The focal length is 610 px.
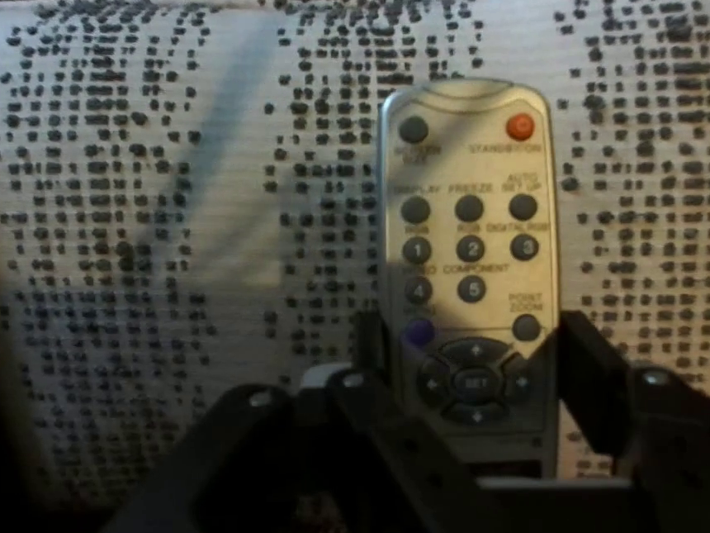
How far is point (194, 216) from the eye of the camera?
24.8cm

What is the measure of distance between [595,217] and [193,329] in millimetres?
171

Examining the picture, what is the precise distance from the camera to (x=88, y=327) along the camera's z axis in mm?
260

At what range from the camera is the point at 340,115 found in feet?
0.807

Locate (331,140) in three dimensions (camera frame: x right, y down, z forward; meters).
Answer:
(-0.009, -0.050, 0.244)

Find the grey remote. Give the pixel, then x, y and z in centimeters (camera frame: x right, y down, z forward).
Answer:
(469, 184), at (2.9, -2.1, 15.5)

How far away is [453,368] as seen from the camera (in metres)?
0.155

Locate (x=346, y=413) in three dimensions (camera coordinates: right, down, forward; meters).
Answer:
(-0.002, 0.027, 0.112)

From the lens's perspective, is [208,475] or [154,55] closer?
[208,475]

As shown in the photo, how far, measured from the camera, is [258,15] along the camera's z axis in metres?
0.271

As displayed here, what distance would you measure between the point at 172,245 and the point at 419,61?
5.00 inches

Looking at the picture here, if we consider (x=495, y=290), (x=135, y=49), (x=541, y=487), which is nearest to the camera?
(x=541, y=487)

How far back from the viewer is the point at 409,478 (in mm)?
88

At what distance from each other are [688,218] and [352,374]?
7.10 inches

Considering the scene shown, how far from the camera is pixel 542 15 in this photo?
0.254 m

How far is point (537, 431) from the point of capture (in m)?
0.156

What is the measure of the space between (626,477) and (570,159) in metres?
0.158

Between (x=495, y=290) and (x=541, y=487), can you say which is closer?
(x=541, y=487)
